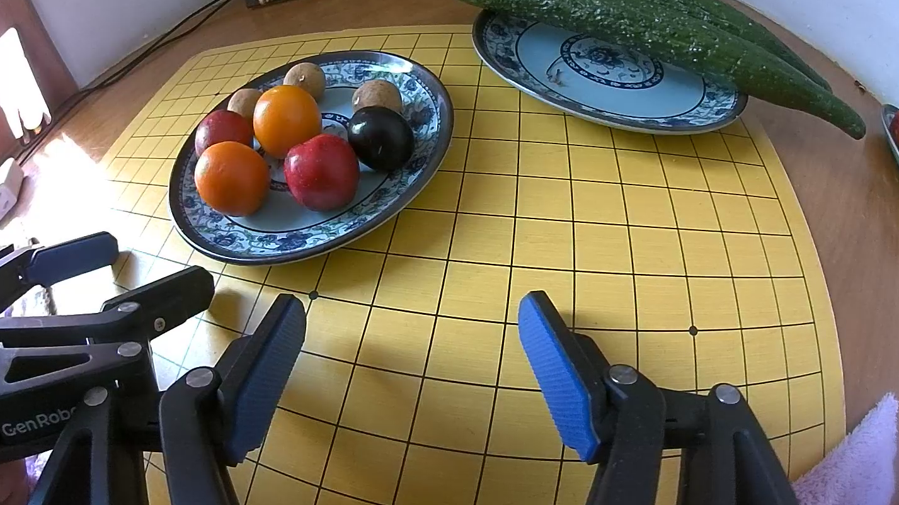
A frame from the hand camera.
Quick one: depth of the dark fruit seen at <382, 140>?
approximately 154 millimeters

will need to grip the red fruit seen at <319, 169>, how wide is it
approximately 29 millimeters

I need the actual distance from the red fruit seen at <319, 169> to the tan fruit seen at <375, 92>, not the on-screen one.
approximately 54 millimeters

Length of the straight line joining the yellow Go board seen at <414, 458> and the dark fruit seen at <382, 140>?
approximately 117 millimeters

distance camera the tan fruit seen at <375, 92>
approximately 175 millimeters

